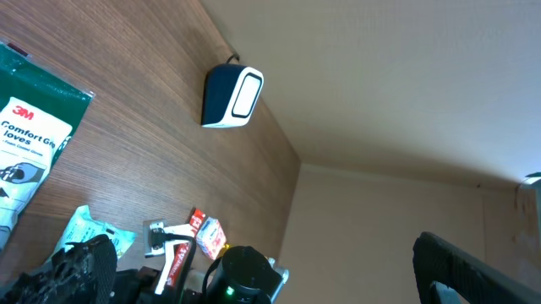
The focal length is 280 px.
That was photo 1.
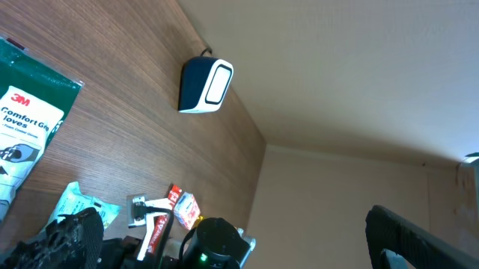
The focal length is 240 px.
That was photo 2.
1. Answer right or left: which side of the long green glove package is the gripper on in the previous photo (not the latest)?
right
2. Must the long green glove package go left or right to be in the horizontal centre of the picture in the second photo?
right
